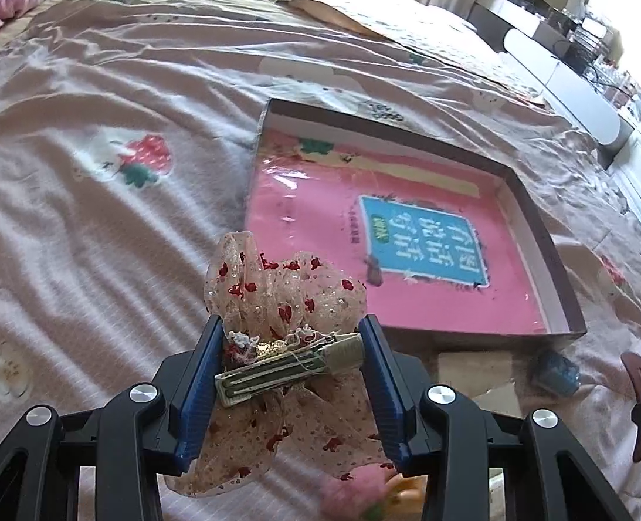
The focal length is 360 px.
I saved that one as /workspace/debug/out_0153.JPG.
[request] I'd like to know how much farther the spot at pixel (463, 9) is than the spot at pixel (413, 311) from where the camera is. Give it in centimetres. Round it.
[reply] The spot at pixel (463, 9) is 185cm farther back.
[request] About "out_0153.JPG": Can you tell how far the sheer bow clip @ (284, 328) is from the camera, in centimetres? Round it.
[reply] 11cm or so.
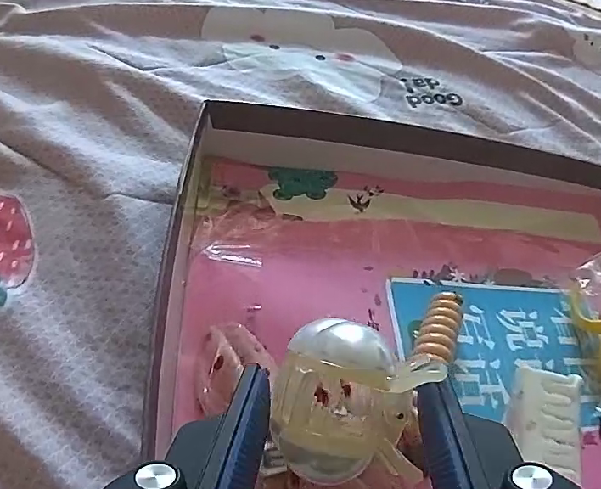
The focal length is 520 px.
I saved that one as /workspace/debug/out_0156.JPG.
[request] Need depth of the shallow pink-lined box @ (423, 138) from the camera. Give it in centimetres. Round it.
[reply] Approximately 28cm.
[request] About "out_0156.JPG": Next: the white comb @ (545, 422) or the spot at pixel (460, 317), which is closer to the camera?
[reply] The white comb @ (545, 422) is nearer.
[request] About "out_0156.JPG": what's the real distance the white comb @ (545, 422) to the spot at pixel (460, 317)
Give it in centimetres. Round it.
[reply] They're about 6cm apart.
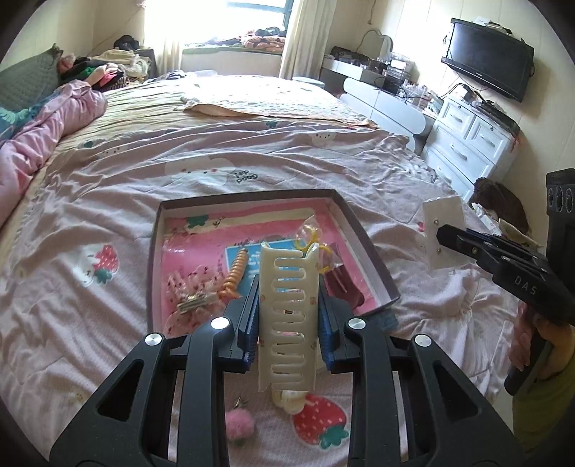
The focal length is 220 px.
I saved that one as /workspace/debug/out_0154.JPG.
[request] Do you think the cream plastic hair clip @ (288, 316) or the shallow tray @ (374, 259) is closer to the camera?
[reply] The cream plastic hair clip is closer.
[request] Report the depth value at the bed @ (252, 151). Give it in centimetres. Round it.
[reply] About 50cm from the camera.
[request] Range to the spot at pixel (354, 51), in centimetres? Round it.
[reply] Estimated at 208cm.
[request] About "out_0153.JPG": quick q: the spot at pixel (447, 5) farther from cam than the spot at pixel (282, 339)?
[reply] yep
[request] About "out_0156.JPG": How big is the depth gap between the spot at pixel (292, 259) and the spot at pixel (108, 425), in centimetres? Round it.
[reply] I'd say 7cm.
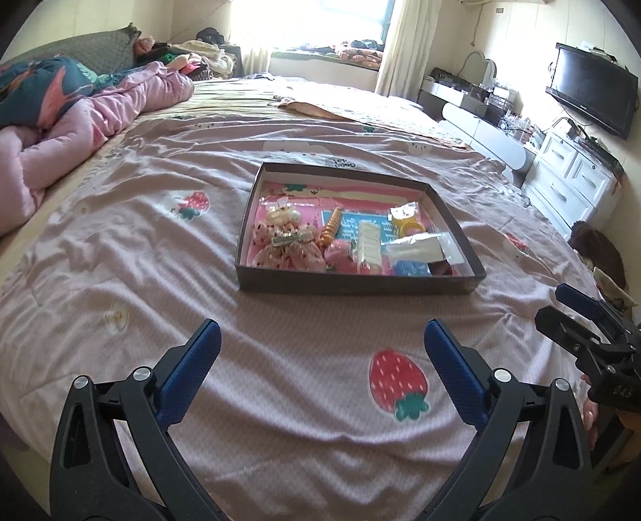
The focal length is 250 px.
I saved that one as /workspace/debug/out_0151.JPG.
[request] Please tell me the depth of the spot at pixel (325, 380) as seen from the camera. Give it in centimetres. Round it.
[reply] Somewhere near 20cm.
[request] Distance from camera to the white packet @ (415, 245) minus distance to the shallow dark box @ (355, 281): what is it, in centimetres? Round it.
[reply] by 5cm
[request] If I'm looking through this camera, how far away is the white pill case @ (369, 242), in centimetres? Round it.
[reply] Its depth is about 27cm.
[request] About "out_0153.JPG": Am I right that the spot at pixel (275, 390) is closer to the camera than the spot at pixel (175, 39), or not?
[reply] yep
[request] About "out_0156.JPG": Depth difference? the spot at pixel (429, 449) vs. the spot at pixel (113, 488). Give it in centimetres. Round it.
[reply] Depth difference is 2cm.
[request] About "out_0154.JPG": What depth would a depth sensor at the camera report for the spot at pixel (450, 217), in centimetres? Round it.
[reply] It's 16cm away.
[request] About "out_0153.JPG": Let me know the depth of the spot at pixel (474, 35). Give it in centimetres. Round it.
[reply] Estimated at 120cm.
